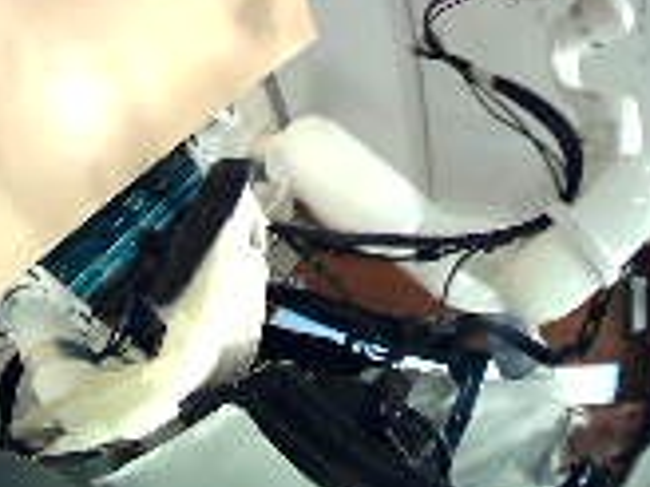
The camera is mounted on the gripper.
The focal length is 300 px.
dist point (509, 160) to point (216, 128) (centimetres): 125
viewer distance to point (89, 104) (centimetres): 30
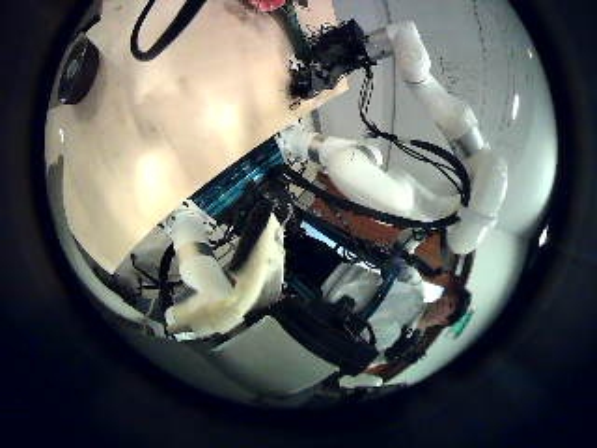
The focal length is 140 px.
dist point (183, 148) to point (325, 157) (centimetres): 35
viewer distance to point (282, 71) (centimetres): 38
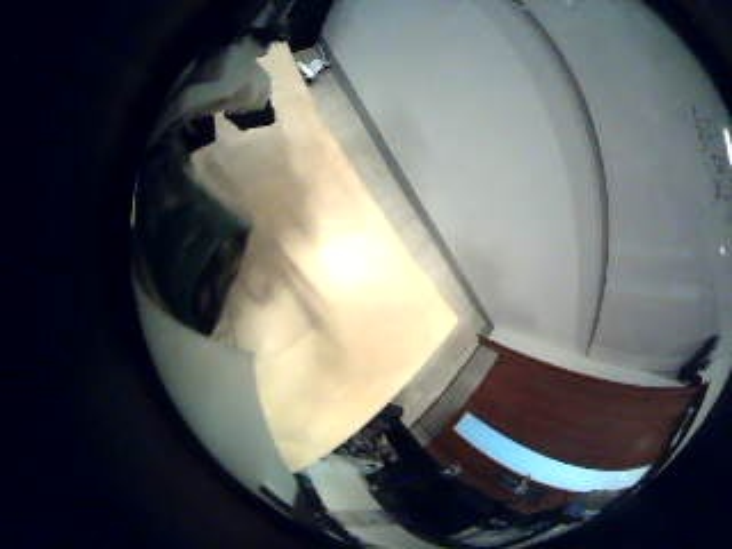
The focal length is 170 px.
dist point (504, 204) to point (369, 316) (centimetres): 57
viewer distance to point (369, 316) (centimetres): 14
